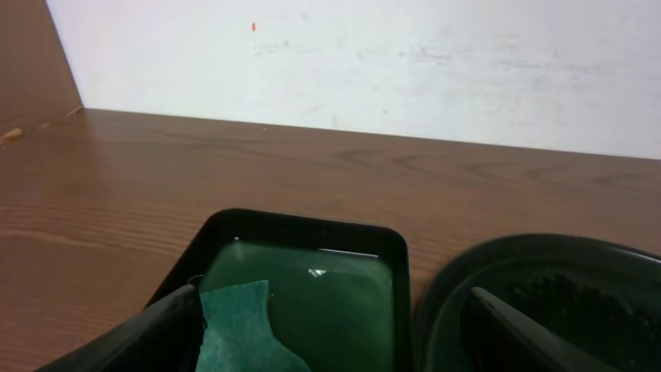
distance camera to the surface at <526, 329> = 0.07 m
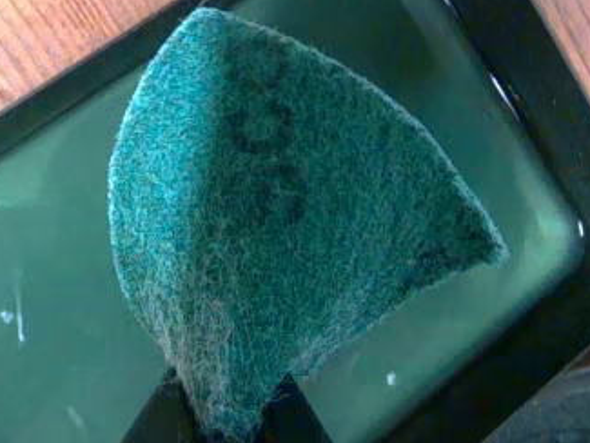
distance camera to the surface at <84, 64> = 0.18 m
